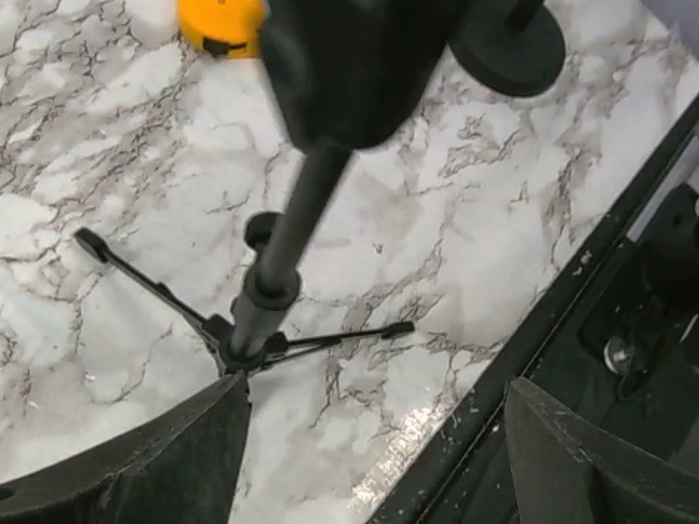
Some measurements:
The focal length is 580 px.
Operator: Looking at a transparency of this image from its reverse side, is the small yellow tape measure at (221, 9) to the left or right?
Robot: Right.
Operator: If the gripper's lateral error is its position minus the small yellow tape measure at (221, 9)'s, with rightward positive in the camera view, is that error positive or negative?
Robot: Positive.
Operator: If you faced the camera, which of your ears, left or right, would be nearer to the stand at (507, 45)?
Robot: Left.
